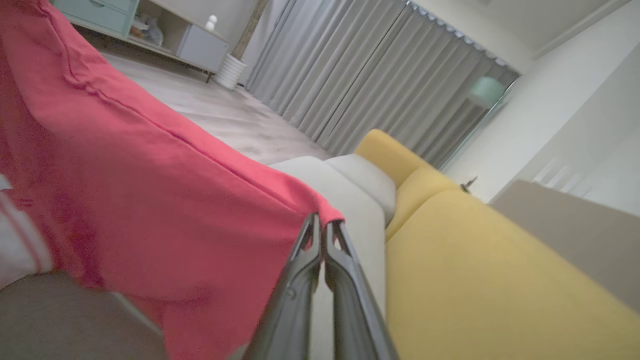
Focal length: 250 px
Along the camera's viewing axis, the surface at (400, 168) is 239.0 cm out.
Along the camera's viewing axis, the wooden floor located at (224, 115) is 214.2 cm out.
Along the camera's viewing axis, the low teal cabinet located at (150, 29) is 196.8 cm out.
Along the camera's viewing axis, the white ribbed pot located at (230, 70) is 281.0 cm out.
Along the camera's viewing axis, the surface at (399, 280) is 79.5 cm out.
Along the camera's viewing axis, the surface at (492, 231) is 59.1 cm out.
